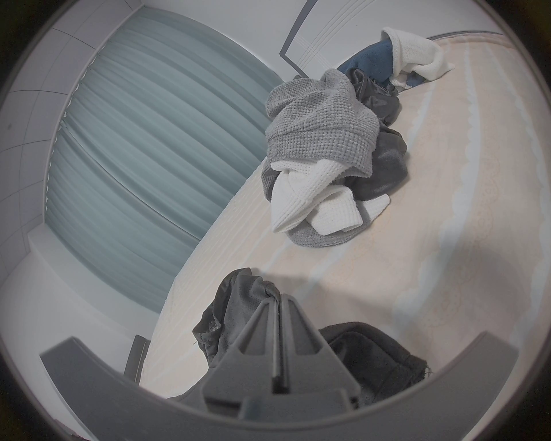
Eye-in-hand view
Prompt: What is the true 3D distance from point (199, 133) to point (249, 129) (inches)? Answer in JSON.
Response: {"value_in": 17.0}

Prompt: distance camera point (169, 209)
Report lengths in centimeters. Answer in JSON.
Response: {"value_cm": 122.2}

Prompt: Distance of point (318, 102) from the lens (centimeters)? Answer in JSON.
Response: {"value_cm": 10.7}

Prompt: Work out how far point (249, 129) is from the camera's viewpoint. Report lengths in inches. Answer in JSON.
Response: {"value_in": 45.6}

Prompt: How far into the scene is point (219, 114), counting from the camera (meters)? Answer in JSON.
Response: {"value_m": 1.042}

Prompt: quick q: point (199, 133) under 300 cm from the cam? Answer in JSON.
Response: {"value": true}

